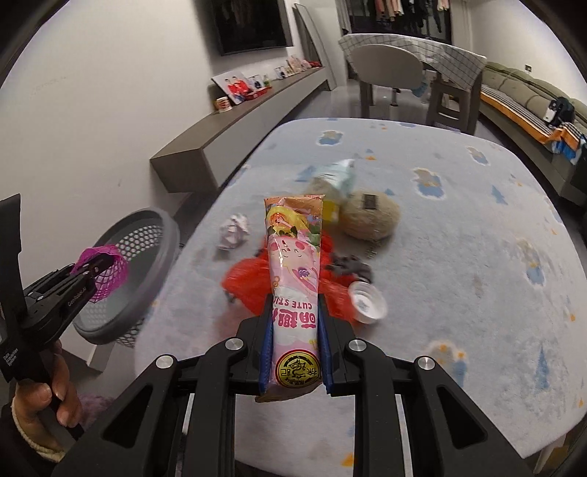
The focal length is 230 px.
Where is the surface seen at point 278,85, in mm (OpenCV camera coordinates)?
(-124, -1236, 1360)

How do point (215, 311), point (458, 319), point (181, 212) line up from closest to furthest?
point (458, 319), point (215, 311), point (181, 212)

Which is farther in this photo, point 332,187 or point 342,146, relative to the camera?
point 342,146

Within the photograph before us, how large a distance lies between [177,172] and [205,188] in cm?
15.3

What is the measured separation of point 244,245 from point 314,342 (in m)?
0.21

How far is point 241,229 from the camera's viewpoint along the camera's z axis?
0.28 m

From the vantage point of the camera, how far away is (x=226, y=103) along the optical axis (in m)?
1.00

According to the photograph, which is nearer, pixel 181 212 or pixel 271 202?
pixel 271 202

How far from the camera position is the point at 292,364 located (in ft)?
0.27

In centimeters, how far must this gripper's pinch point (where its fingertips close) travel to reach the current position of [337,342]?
5.1

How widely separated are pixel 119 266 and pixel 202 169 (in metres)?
0.70

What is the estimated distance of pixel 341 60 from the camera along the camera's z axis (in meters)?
2.45

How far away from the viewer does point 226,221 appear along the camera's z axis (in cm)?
32.0

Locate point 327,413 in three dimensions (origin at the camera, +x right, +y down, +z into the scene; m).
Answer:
(0.027, 0.135, 0.150)

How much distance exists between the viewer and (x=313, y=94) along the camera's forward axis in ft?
7.97

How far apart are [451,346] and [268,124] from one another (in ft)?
4.36

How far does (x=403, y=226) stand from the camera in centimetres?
26.3

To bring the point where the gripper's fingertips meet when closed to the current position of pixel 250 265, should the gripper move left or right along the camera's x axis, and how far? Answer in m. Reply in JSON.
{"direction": "left", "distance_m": 0.037}

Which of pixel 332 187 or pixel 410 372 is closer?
pixel 410 372

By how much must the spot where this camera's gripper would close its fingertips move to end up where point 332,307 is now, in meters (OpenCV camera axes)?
(0.027, 0.006, 0.033)

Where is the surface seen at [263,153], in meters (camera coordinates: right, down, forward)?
(-0.066, -0.204, 0.442)

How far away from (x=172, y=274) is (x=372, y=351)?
0.28 metres

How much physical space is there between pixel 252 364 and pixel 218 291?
18.9 centimetres

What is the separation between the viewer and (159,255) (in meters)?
0.27

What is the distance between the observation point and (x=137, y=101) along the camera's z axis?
62.5cm

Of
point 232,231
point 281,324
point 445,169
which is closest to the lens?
point 281,324

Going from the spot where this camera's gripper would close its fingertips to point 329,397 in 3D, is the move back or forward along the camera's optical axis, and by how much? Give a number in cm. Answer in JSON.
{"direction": "forward", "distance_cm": 3.0}
